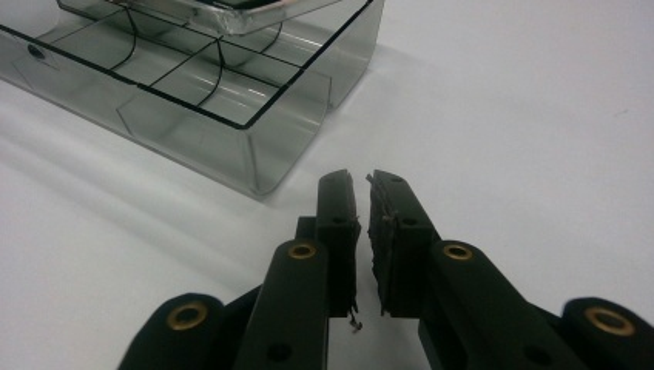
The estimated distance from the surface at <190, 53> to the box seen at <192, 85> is 3 cm.
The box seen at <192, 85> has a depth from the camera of 18 cm.
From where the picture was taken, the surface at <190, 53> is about 19 cm away.
